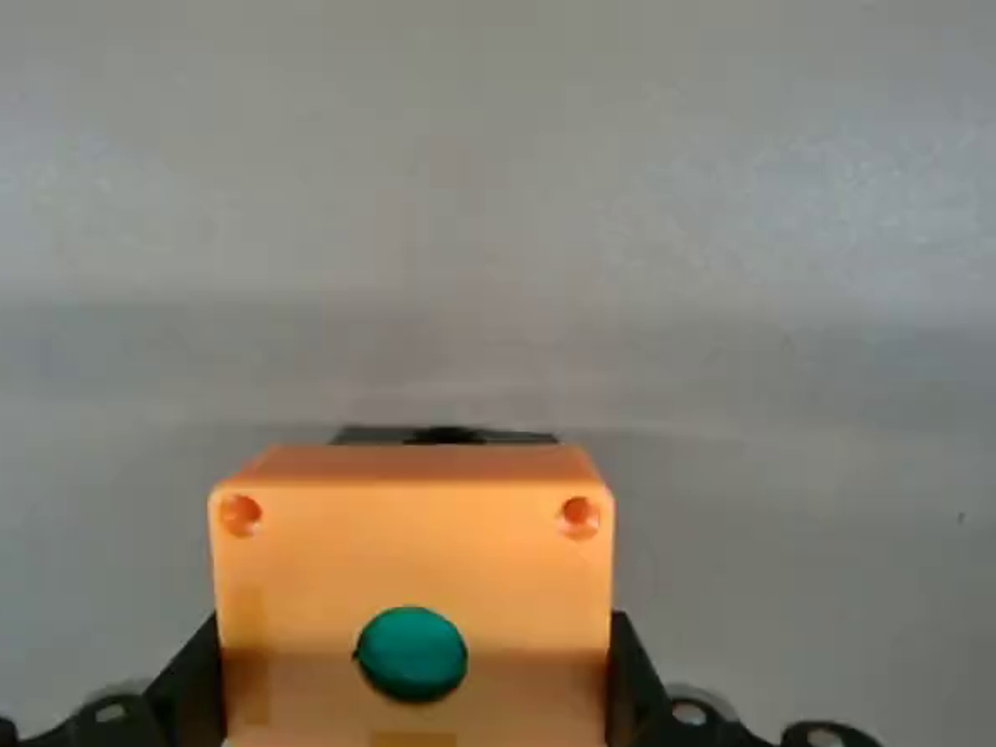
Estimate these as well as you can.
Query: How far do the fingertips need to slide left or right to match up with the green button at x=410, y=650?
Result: Just about 0.1 centimetres to the left.
